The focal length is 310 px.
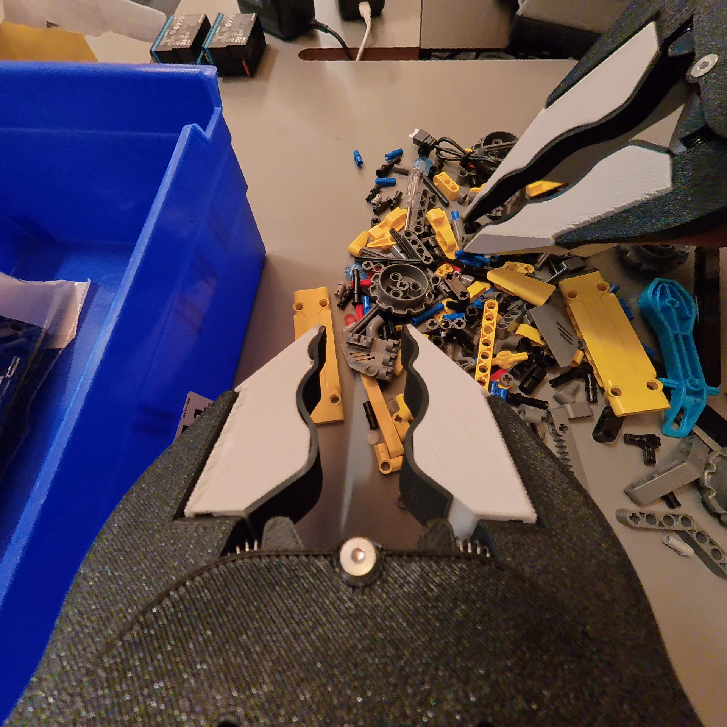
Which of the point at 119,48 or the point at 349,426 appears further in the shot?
the point at 119,48

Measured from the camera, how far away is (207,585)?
0.158 feet

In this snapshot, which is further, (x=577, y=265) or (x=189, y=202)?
(x=577, y=265)

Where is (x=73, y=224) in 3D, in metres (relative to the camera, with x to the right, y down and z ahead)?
(-0.206, -0.099, 0.217)

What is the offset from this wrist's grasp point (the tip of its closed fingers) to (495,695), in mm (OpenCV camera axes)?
(17, 56, -114)

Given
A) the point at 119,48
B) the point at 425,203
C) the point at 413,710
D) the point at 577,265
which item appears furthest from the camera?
the point at 119,48

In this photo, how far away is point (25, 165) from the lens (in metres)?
0.177

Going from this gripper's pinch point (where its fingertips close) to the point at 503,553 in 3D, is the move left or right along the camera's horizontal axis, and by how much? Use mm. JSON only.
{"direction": "right", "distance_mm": 26}

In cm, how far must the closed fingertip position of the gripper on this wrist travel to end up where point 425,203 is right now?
12.9

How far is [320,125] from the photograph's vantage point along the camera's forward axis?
26.6cm

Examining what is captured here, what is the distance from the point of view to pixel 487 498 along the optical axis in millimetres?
66

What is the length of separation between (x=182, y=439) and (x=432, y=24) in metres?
0.445

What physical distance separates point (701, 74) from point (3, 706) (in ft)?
0.860

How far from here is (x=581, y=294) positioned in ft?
0.618

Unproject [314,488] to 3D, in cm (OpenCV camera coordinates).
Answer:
(-1.2, 3.0, 7.4)

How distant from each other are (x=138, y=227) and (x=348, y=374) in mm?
181

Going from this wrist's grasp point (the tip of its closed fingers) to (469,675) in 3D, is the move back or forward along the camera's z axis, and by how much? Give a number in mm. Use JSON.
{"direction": "back", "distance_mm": 113}

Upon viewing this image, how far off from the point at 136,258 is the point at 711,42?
195mm

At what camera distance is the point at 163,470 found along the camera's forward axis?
2.77 inches

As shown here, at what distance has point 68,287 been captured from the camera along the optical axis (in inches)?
8.30

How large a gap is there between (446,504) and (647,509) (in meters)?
0.163

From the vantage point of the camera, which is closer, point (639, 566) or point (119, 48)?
point (639, 566)

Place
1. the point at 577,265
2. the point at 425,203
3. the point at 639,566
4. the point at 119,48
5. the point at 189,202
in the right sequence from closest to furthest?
the point at 189,202
the point at 639,566
the point at 577,265
the point at 425,203
the point at 119,48

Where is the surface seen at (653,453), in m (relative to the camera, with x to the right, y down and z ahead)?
(0.152, 0.047, 0.160)

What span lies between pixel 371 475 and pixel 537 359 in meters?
0.117

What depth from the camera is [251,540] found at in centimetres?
6.4

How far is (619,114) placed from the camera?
123 mm
